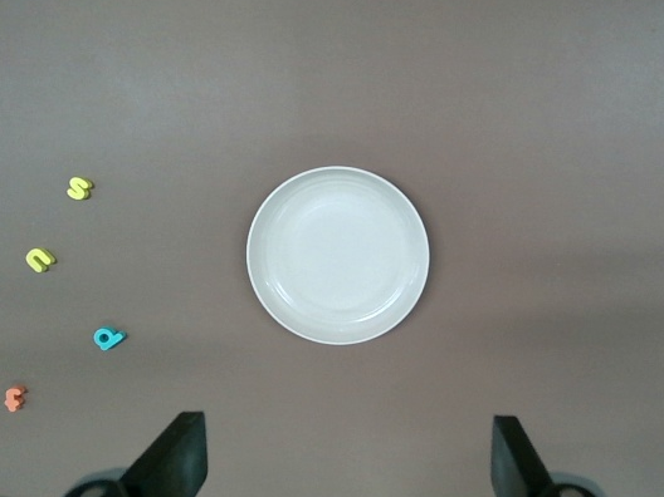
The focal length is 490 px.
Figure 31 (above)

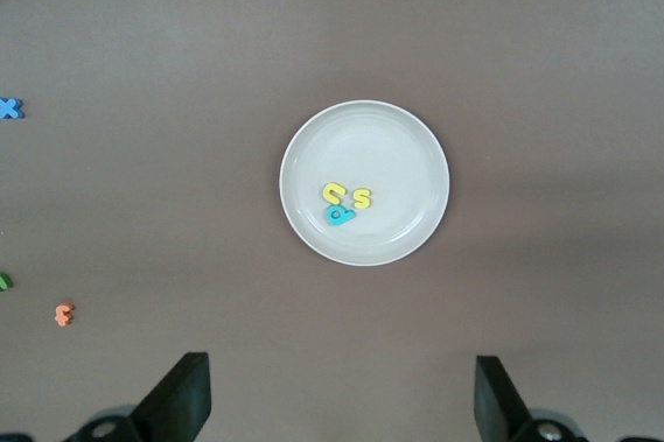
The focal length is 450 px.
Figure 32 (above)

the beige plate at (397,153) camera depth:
53.5 cm
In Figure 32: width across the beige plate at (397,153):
19.9 cm
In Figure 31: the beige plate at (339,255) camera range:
54.8 cm
